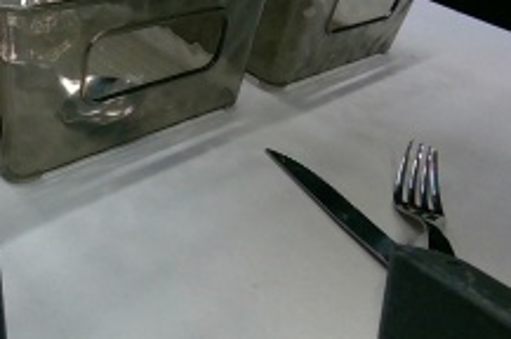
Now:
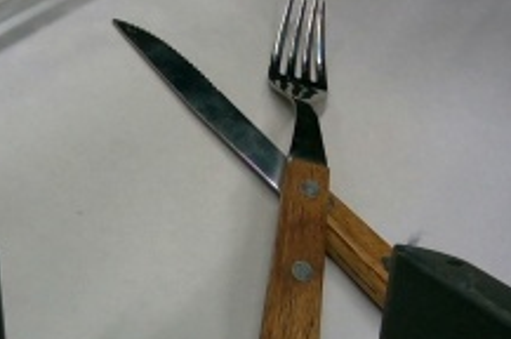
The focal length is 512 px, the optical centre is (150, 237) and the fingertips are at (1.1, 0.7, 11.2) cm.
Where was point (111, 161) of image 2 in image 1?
[276, 251]
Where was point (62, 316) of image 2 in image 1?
out of view
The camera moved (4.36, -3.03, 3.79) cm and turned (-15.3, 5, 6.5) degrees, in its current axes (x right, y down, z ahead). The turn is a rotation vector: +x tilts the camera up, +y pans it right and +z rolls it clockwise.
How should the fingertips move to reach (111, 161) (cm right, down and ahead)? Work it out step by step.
Match in image 1: (276, 251)
Lens distortion: small
Without the rotation = (276, 251) rotated by (15.3, -5, -6.5) degrees = (226, 101)
Parallax in x = 226 - 111 = 115 px
Pixels from centre = 226 - 150 = 76 px
Depth = (focal length · move right - pixels from centre · move ahead) / parallax = (512 · 4.36 - 76 · 3.79) / 115 = (2232.32 - 288.04) / 115 = 1944.28 / 115 = 16.9 cm
Right of the camera = (x - centre x) · depth / focal length = (111 - 150) · 16.9 / 512 = -1.3 cm
Down from the camera = (y - centre y) · depth / focal length = (161 - 237) · 16.9 / 512 = -2.5 cm
From the fingertips = (right, down, depth) - fingertips = (-1.3, -2.5, 16.9) - (1.1, 0.7, 11.2) = (-2.4, -3.2, 5.7) cm
If I closed now, would that point be between the fingertips? no
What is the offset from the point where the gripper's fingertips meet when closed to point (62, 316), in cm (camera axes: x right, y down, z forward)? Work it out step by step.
Match in image 1: out of view, so can't triangulate
Depth ≈ 14.0 cm
Right of the camera = (x - centre x) · depth / focal length = (62 - 150) · 14.0 / 512 = -2.4 cm
Down from the camera = (y - centre y) · depth / focal length = (316 - 237) · 14.0 / 512 = 2.2 cm
From the fingertips = (right, down, depth) - fingertips = (-2.4, 2.2, 14.0) - (1.1, 0.7, 11.2) = (-3.5, 1.5, 2.8) cm
If I closed now, would that point be between the fingertips? no
